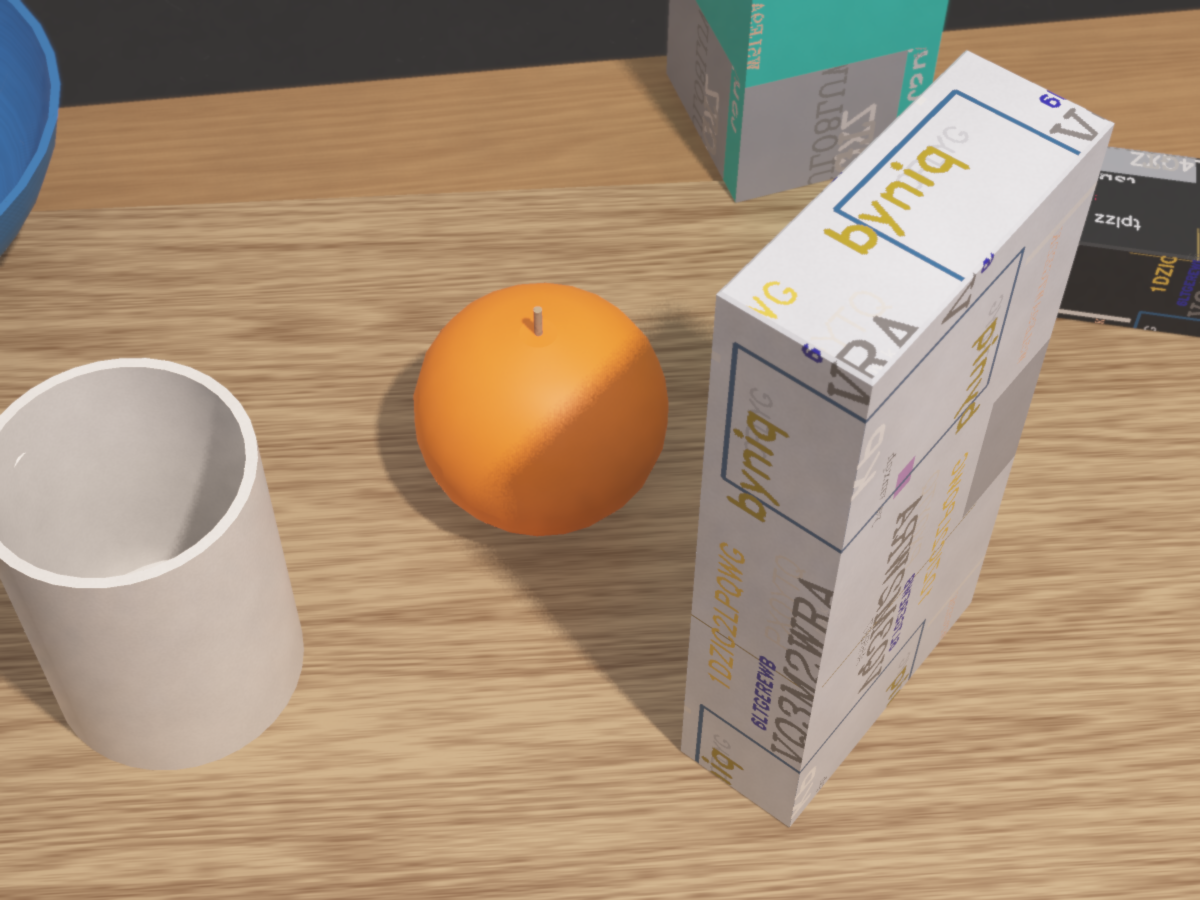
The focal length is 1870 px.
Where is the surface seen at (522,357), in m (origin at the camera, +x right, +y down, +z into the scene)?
(-0.022, -0.026, 0.535)

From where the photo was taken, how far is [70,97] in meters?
1.938

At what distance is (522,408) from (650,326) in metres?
0.115

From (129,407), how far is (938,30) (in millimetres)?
301

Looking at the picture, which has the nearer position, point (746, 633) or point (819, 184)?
point (746, 633)

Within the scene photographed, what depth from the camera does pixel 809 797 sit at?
1.717 feet

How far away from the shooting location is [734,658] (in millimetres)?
478

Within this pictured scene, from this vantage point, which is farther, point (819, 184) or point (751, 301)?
point (819, 184)

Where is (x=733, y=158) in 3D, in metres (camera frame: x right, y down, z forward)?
(0.047, -0.102, 0.657)

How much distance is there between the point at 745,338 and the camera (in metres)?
0.384

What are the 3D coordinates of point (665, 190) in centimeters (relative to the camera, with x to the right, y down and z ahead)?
(2.4, -9.3, 67.3)

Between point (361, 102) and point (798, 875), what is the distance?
0.342 m

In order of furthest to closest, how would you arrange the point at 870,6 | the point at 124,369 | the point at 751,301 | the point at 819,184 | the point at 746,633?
1. the point at 819,184
2. the point at 870,6
3. the point at 124,369
4. the point at 746,633
5. the point at 751,301

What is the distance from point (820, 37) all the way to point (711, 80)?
2.06 inches

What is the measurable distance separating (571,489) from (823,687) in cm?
10.8

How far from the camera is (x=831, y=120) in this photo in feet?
2.136

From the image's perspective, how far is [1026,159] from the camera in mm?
403

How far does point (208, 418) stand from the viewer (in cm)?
50.9

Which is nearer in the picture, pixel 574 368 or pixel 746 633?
pixel 746 633

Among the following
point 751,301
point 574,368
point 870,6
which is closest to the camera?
point 751,301

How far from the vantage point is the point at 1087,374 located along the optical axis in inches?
24.49

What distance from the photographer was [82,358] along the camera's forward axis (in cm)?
62.5

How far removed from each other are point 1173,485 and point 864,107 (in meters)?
0.168
